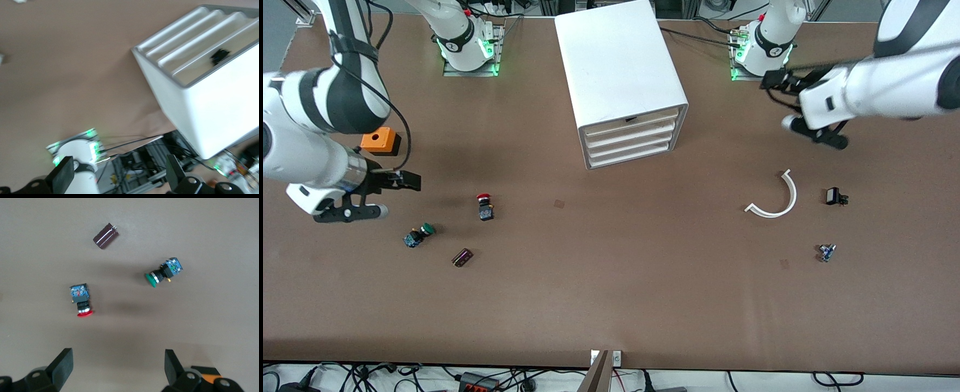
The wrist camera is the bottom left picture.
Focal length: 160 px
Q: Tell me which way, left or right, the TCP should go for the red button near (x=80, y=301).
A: Left.
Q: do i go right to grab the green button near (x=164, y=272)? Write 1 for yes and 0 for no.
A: 1
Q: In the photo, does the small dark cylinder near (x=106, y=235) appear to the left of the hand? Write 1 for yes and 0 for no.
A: 1
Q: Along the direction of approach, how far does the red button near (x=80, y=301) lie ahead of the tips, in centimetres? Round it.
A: 21 cm.
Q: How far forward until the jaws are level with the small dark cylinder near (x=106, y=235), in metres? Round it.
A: 0.19 m.
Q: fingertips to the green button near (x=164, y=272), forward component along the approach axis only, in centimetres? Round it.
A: 20 cm.
